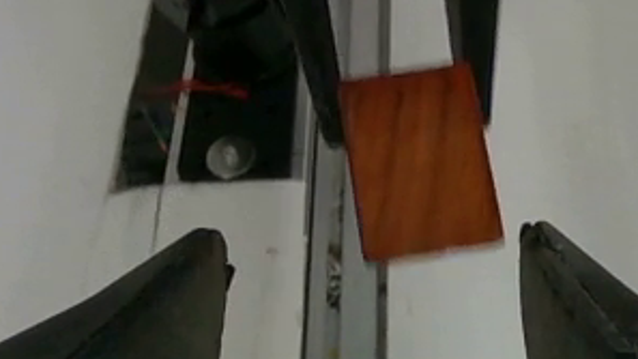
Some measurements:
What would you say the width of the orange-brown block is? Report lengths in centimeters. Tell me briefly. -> I'd put it at 3.0 centimetres.
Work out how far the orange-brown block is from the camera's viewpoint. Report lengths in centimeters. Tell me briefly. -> Roughly 18.7 centimetres.
